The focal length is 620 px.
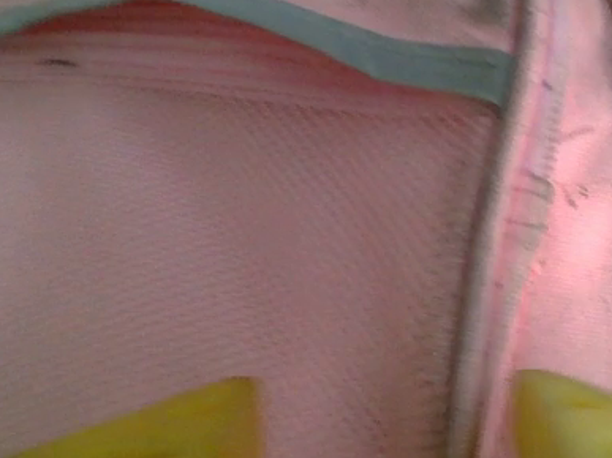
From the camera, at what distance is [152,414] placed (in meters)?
0.083

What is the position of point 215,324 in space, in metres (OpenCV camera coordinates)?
(-0.017, 0.019, 0.126)

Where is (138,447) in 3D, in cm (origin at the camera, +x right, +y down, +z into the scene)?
(-1.9, 2.6, 7.7)

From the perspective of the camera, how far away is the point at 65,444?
0.077 meters

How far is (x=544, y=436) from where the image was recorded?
72mm

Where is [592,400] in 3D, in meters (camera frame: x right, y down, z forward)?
(0.037, 0.022, 0.078)

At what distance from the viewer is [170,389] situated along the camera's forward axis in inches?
5.06

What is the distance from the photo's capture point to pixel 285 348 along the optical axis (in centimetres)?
11.4

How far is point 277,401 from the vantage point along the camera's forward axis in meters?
0.111

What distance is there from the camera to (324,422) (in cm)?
10.7

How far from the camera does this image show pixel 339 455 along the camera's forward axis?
0.105 meters

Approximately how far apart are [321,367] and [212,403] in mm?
29

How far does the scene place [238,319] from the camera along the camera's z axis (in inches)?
4.87
